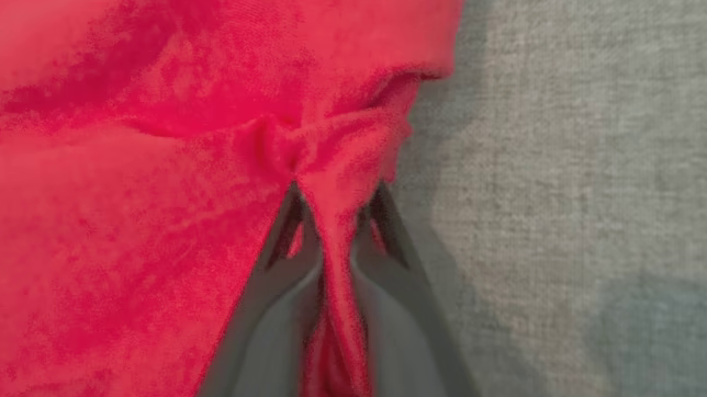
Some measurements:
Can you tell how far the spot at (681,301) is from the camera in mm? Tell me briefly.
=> Depth: 90 mm.
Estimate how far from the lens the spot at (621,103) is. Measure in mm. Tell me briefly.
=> 96 mm.
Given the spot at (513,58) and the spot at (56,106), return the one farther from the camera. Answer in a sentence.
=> The spot at (56,106) is deeper.
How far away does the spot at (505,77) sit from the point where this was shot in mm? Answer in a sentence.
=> I'd estimate 105 mm.
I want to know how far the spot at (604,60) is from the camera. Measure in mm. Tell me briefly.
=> Maybe 99 mm.
